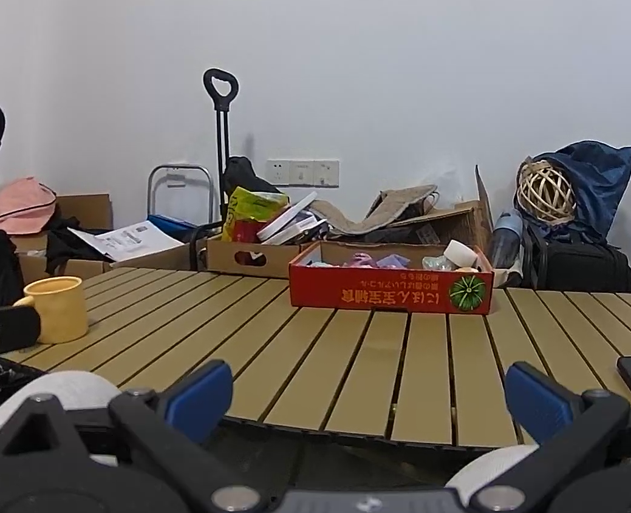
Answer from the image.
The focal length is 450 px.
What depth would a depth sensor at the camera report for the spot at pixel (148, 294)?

0.81 meters

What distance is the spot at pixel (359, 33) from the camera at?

1.35 meters

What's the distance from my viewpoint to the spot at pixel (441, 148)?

1.35 meters

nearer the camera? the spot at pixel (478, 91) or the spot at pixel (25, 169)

the spot at pixel (478, 91)

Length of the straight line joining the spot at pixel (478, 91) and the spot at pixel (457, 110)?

0.09 meters

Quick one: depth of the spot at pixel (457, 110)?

1.31 meters

